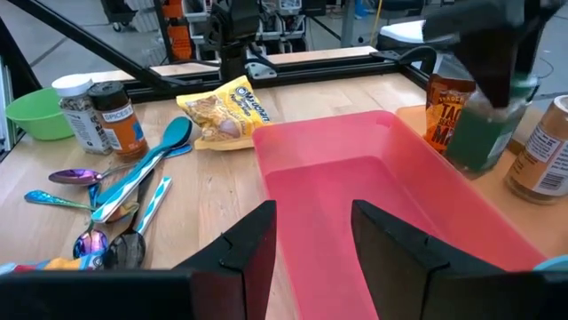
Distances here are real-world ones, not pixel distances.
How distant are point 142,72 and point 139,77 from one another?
0.01 m

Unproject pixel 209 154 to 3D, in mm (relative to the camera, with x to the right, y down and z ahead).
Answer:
(-111, -12, 423)

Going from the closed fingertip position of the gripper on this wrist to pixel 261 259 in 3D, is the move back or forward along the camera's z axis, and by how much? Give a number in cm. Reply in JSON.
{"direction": "back", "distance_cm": 3.4}

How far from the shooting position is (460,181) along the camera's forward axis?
0.902 ft

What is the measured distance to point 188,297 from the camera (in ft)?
0.12

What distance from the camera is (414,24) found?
1800 mm

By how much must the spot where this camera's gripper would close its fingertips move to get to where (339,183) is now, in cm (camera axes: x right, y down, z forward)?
(5.9, 0.9, 26.0)

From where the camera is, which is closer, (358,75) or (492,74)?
(492,74)

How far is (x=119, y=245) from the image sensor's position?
28.7 centimetres

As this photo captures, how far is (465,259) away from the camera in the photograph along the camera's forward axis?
62 mm

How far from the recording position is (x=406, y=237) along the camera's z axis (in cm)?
7.3

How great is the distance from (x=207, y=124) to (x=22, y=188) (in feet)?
0.82

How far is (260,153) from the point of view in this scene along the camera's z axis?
365 mm

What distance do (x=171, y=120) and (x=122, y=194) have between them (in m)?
0.19

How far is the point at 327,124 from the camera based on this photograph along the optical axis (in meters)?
0.37

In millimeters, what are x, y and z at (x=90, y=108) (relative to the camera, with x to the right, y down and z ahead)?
(-259, -72, 381)

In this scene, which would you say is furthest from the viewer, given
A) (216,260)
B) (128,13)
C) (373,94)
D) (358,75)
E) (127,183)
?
(128,13)

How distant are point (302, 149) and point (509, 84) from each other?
223 millimetres

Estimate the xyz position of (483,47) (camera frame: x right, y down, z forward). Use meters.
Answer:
(0.156, -0.090, 0.225)

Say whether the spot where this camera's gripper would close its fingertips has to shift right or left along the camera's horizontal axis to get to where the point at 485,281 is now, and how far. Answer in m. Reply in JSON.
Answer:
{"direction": "right", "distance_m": 0.020}

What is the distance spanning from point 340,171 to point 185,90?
1.158ft

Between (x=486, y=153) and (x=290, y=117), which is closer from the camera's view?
(x=486, y=153)

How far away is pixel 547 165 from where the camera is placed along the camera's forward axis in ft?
1.00

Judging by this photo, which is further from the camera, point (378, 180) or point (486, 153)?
point (378, 180)

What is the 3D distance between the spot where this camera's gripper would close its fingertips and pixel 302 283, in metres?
0.18

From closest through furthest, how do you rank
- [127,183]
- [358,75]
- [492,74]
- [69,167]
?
[492,74], [127,183], [69,167], [358,75]

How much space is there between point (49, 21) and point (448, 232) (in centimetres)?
62.6
